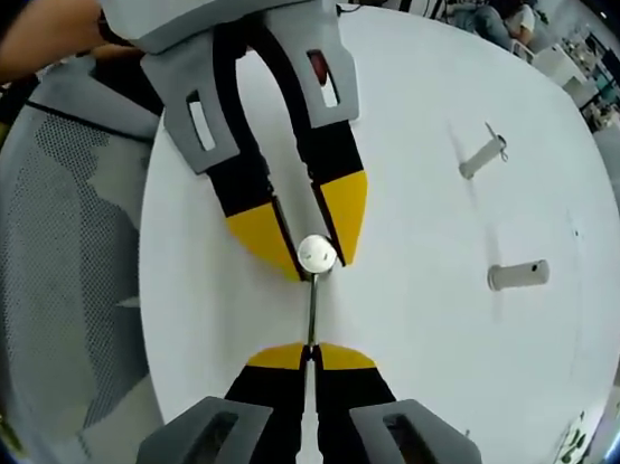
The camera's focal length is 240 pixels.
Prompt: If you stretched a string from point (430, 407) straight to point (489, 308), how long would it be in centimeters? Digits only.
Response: 10.7

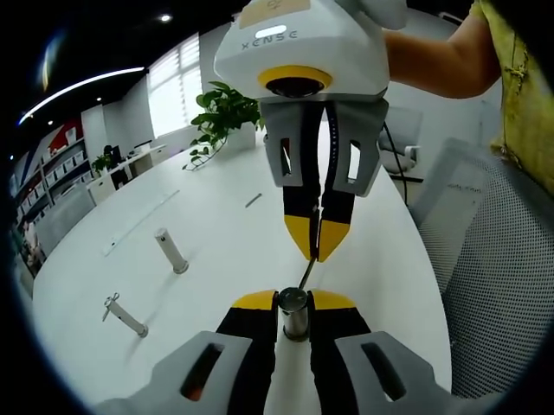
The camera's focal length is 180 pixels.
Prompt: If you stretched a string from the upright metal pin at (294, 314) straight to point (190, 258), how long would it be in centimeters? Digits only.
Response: 19.3

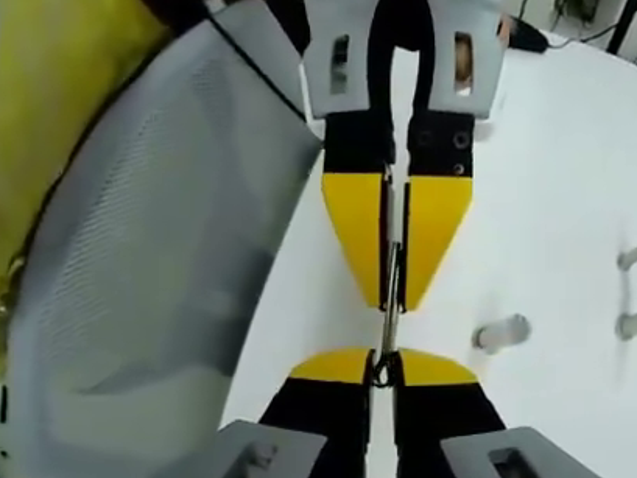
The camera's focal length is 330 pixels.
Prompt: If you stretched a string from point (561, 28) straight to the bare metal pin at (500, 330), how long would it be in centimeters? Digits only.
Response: 210.0

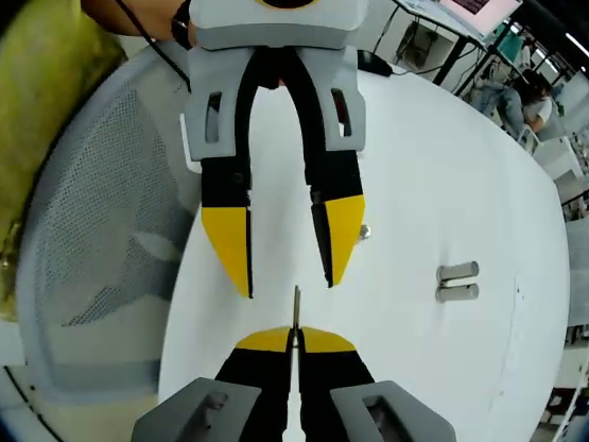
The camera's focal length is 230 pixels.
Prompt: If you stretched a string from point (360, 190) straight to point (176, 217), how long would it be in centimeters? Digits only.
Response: 25.7

